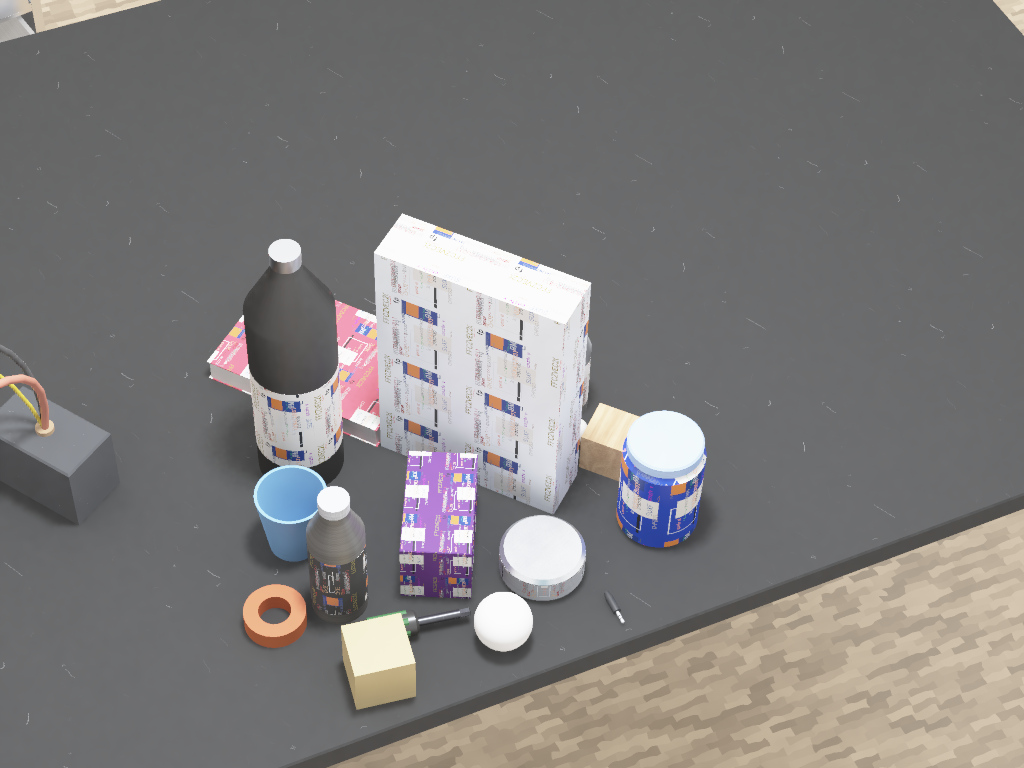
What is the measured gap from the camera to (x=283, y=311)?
2.065 metres

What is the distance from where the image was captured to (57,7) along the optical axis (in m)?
3.978

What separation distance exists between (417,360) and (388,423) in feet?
0.400

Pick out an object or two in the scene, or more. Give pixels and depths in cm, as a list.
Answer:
- box [481,359]: 211.4 cm

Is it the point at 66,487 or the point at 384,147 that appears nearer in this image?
the point at 66,487

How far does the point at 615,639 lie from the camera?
214.9 centimetres

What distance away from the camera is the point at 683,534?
2210mm

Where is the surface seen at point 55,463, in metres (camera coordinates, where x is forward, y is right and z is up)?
(2.168, -0.446, -0.078)

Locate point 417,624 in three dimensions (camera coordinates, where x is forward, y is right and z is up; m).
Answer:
(2.130, -0.091, -0.231)

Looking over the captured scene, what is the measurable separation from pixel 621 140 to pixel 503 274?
0.586m

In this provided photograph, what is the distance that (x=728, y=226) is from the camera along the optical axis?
2.511 meters

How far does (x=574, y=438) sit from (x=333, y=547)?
0.289 m

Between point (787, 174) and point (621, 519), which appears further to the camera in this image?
point (787, 174)

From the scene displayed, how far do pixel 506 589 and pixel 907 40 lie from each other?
37.78 inches

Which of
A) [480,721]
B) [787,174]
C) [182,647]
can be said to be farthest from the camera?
[480,721]

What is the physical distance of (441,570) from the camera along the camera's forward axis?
2140 mm

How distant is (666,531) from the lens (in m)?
2.194

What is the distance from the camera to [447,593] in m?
2.170
